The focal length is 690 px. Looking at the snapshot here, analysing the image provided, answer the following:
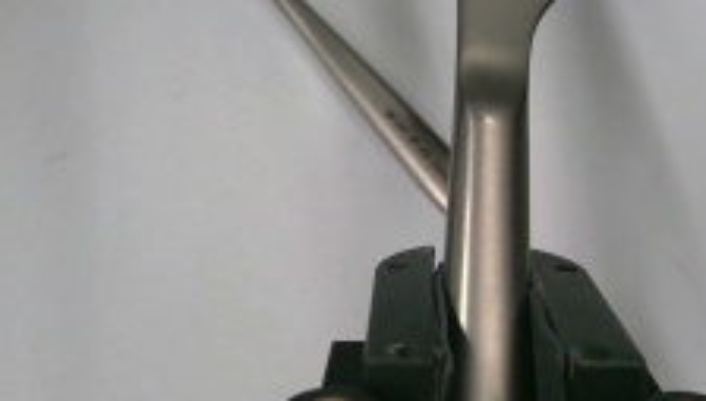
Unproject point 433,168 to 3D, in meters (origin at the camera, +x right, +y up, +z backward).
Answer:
(0.021, 0.008, -0.178)

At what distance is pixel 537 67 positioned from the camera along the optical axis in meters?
0.191

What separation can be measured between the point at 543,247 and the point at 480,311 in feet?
0.268

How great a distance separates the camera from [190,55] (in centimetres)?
21.0

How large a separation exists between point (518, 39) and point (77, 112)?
14.2 centimetres

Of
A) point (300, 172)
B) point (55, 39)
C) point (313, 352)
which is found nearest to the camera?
point (313, 352)

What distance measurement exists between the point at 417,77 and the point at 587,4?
55 millimetres

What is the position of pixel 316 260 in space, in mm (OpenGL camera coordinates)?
(-9, -15, -174)

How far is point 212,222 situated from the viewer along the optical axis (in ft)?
0.602

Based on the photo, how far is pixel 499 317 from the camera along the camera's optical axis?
3.54 inches

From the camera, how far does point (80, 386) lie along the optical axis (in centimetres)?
16.8

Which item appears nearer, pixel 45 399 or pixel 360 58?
pixel 45 399

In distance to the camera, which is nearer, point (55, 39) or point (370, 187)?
point (370, 187)

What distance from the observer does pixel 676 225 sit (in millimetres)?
164

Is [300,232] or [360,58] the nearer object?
[300,232]

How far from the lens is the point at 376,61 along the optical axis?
199 mm

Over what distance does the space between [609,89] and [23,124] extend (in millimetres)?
167

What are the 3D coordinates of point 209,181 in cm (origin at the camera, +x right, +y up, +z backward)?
(-3.8, 0.5, -18.9)

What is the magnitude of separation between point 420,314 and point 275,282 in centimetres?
9.1

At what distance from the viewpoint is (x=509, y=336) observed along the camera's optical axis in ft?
0.290

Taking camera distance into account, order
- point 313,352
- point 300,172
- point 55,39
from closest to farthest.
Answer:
1. point 313,352
2. point 300,172
3. point 55,39

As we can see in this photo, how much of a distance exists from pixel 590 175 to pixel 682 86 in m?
0.038

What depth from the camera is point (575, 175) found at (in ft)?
0.571
